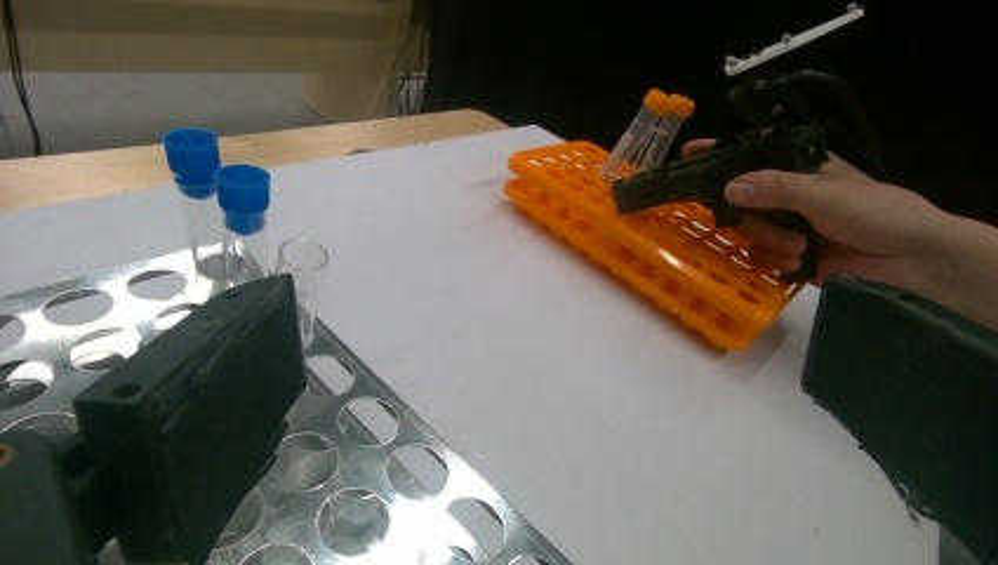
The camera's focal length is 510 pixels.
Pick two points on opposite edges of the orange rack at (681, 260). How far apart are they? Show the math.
Real size: about 24.1 cm
Edges: (529, 150), (772, 320)
Apparent size = sqrt((772 - 529)^2 + (320 - 150)^2) = 297 px
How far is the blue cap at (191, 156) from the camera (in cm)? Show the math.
Real size: about 2.1 cm
Edges: (188, 127), (196, 187)
Apparent size = sqrt((196 - 188)^2 + (187 - 127)^2) = 61 px
Distance from the camera = focal length * real size / apparent size = 510 * 2.1 / 61 = 17.6 cm
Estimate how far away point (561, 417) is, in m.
0.284
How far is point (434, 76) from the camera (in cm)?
145.6
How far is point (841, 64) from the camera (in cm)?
87.7
